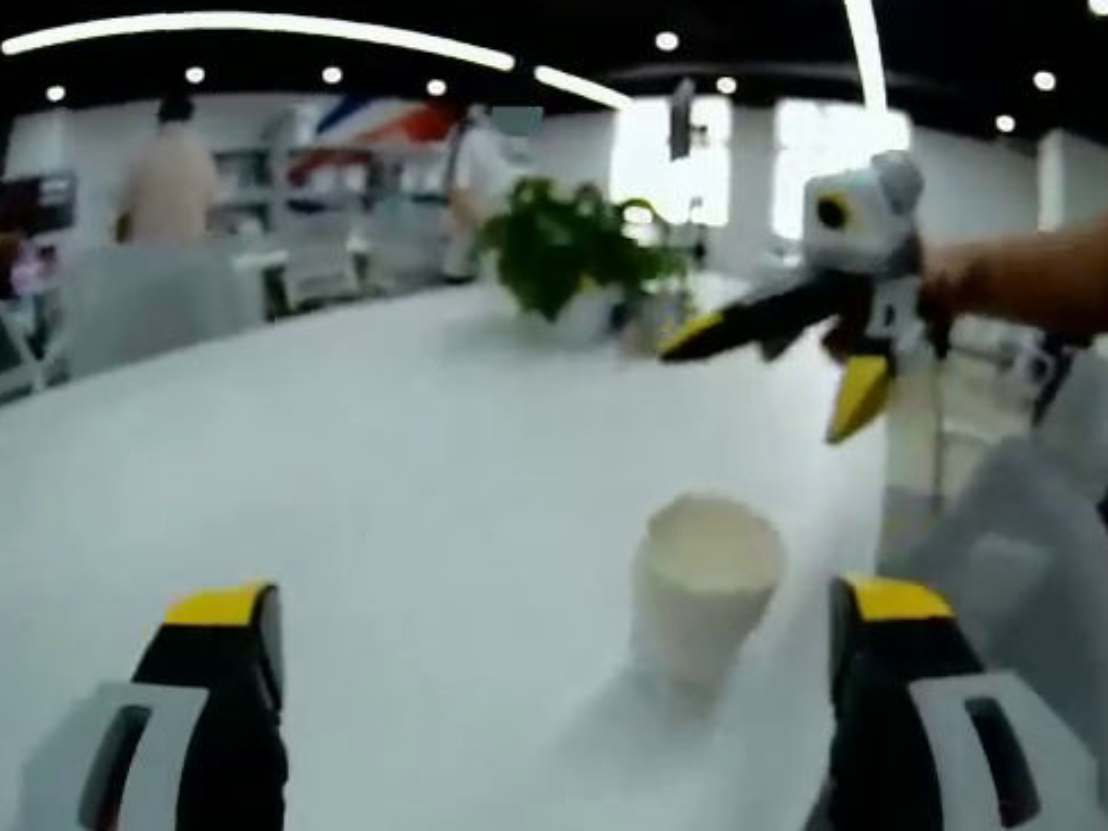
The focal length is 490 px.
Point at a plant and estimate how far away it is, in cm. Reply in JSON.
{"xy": [561, 244], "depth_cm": 73.9}
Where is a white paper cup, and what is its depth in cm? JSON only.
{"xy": [711, 559], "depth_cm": 20.4}
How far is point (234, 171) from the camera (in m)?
3.889
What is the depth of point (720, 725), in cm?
20.7
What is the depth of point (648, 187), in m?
5.761
